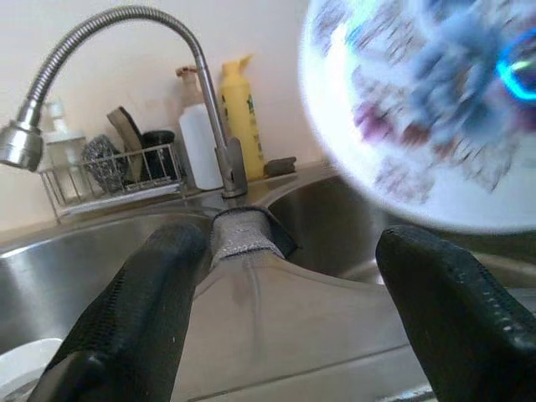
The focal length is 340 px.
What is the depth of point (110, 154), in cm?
52.2
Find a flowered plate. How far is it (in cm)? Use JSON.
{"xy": [394, 70], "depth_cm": 22.4}
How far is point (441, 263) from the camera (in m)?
0.073
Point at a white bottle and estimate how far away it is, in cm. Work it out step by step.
Position in the image: (194, 121)
Edge pixels: (181, 69), (211, 188)
Apparent size = √((211 − 181)² + (188 − 69)²) = 123 px
Actual size ≈ 19.0 cm
Depth = focal length × actual size / apparent size = 340 × 19.0 / 123 = 52.5 cm
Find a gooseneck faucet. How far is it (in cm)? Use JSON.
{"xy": [21, 141], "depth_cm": 32.3}
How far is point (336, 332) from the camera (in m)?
0.163
